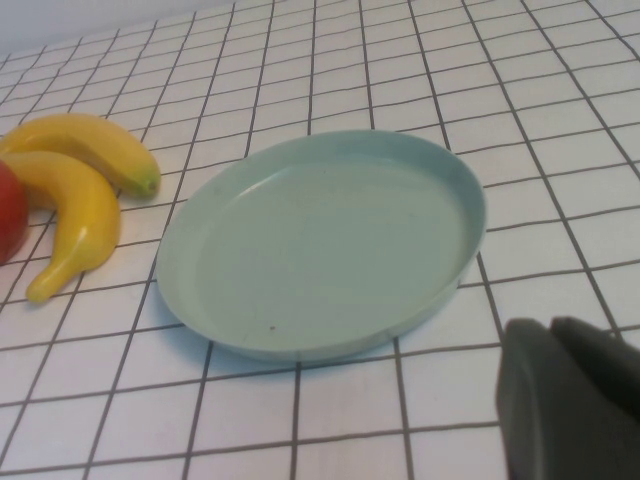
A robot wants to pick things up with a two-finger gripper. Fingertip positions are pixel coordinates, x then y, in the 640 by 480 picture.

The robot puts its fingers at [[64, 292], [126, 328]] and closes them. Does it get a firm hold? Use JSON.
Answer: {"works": false, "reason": "misses"}

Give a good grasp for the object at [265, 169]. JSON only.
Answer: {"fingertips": [[181, 202], [242, 227]]}

